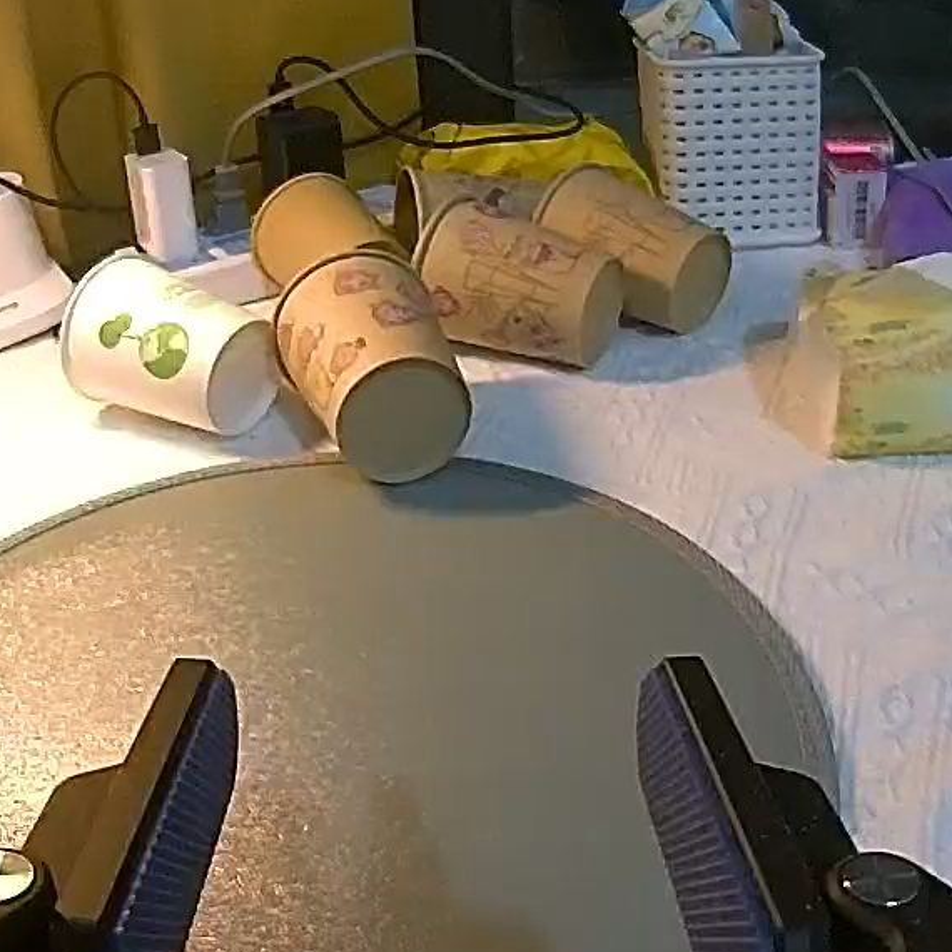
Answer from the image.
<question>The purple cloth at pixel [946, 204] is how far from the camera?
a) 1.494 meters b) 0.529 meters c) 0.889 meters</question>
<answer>b</answer>
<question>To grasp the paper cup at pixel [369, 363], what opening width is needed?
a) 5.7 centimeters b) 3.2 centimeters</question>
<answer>a</answer>
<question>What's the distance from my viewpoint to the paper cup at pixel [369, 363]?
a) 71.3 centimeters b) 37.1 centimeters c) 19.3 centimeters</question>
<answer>b</answer>
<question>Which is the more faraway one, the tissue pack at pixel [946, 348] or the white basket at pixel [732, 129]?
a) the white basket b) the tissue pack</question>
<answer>a</answer>
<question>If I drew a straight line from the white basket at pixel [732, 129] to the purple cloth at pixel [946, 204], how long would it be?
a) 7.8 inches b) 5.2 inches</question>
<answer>b</answer>
